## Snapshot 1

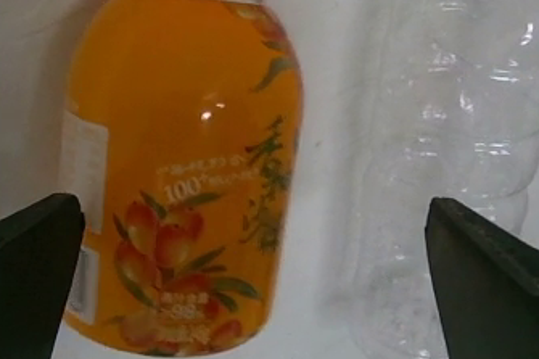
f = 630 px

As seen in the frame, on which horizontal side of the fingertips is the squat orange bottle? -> Left
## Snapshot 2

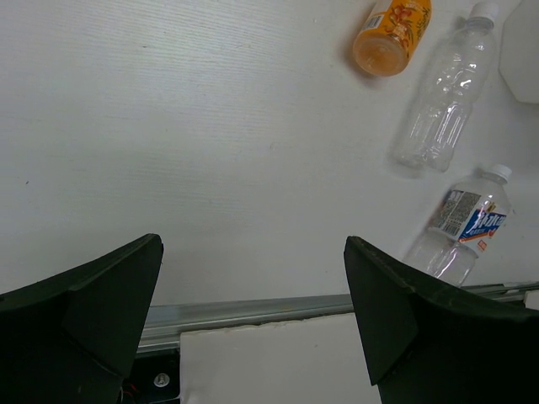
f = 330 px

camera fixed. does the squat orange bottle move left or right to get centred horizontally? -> Left
